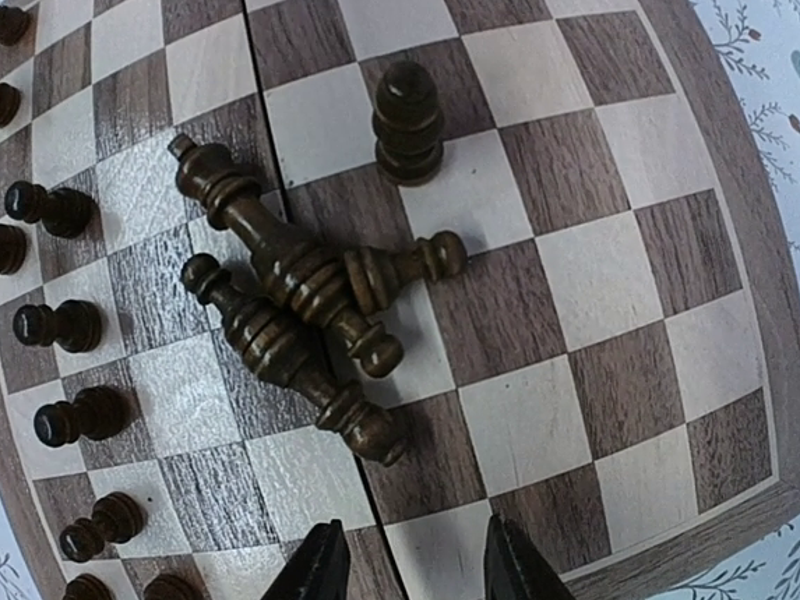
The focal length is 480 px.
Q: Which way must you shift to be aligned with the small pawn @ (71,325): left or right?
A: left
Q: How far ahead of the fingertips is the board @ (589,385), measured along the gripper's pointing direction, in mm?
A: about 32 millimetres
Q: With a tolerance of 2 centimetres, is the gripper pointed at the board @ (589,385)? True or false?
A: false
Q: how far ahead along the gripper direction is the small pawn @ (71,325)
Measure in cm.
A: about 3.4 centimetres
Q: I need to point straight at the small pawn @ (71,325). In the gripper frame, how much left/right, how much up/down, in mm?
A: left by 94 millimetres and up by 33 millimetres
